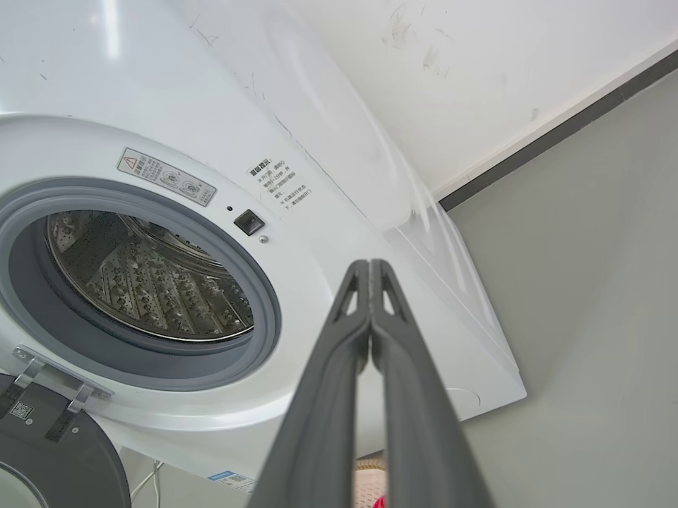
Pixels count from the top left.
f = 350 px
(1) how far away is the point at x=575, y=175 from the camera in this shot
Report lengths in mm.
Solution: 746 millimeters.
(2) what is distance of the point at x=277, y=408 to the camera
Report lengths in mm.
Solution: 539 millimeters.
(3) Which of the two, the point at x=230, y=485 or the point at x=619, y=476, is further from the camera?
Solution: The point at x=230, y=485.
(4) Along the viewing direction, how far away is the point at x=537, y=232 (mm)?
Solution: 725 millimeters.
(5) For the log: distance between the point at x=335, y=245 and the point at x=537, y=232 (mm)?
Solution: 580 millimeters.
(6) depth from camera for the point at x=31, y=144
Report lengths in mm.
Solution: 312 millimeters.
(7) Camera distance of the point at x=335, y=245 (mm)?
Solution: 340 millimeters.
